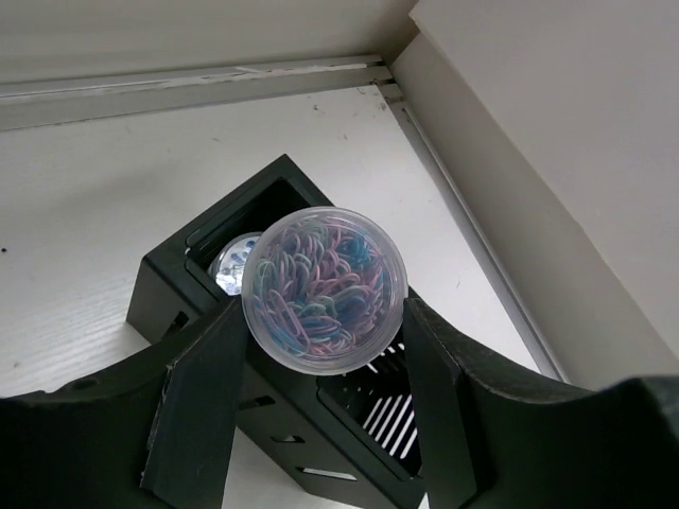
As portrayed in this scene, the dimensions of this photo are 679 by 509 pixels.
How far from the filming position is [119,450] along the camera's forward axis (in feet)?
0.201

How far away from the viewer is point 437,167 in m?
0.550

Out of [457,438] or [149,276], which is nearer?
[457,438]

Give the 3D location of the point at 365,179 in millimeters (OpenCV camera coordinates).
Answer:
(25, -89, 456)

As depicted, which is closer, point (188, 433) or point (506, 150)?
point (188, 433)

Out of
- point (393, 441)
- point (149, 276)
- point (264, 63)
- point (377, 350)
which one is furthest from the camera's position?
point (264, 63)

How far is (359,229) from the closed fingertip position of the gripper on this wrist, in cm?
3.0

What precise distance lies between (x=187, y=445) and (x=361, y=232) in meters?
0.089

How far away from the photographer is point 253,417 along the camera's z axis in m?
0.257

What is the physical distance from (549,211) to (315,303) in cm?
42.8

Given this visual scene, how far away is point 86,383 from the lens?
75 millimetres

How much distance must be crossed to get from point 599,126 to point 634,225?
0.107 meters

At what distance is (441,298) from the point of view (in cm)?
45.3

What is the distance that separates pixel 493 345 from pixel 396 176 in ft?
0.731

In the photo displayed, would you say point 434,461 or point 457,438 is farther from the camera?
point 434,461

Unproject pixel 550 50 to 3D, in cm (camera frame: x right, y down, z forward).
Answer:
(20.9, -21.2, 41.4)

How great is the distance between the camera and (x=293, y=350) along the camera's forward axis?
146 millimetres

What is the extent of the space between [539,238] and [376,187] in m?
0.217

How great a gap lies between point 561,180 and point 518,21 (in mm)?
171

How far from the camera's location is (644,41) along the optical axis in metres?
0.368

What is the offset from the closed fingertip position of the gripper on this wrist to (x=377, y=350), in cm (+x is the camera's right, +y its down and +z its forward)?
(1.8, 1.6, 0.0)

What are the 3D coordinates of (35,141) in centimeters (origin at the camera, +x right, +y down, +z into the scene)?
(-22.6, -8.8, 30.2)

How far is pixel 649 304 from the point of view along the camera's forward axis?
0.438m

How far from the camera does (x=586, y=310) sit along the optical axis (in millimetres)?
502

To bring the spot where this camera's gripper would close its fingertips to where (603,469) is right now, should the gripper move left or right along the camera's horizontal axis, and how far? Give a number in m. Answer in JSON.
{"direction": "right", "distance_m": 0.031}

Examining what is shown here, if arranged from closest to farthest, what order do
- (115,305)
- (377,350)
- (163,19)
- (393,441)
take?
1. (377,350)
2. (393,441)
3. (115,305)
4. (163,19)

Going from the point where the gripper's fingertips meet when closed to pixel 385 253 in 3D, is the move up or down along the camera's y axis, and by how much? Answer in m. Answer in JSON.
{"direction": "up", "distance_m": 0.019}
